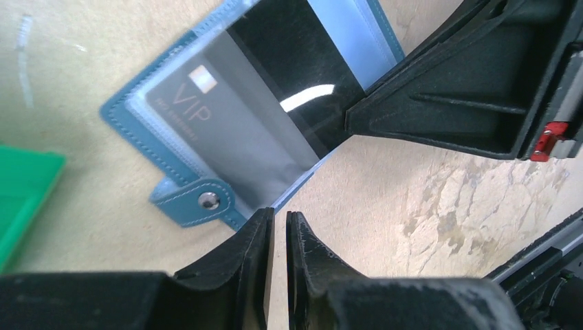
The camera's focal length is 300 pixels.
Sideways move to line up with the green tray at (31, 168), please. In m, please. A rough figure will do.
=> 0.08 meters left
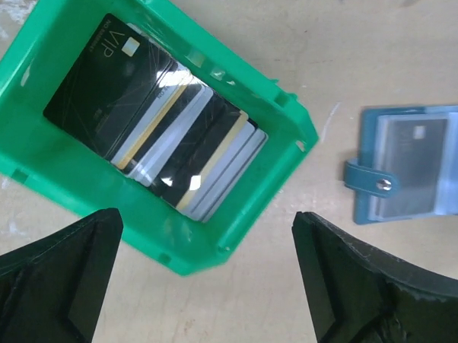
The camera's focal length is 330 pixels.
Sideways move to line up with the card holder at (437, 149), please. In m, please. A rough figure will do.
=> 0.19 meters right
